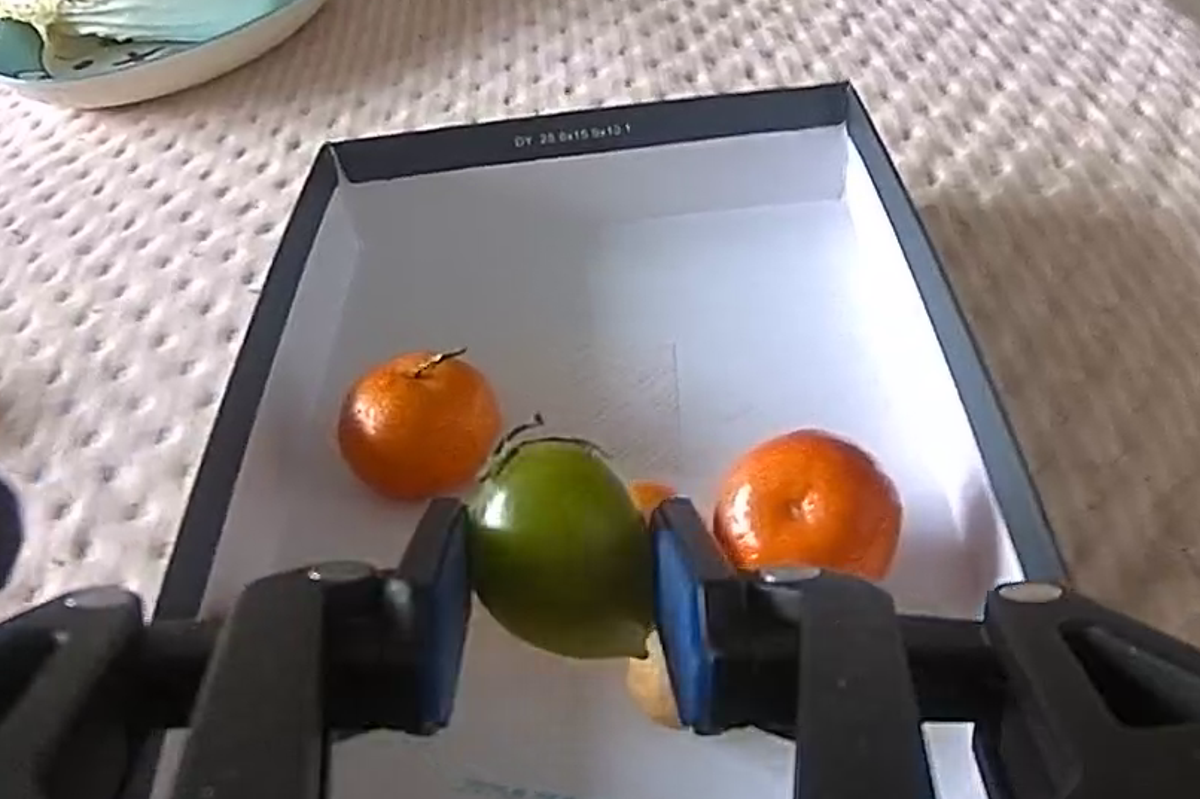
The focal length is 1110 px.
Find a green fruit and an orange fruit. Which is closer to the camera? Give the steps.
Green fruit: pixel (554, 525), depth ≈ 13.2 cm
Orange fruit: pixel (803, 499), depth ≈ 21.3 cm
Comparison: 13.2 < 21.3
Closer: green fruit
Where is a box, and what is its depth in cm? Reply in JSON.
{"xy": [679, 284], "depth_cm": 33.1}
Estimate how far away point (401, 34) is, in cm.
52.1
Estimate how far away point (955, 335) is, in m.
0.242
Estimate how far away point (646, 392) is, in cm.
29.6
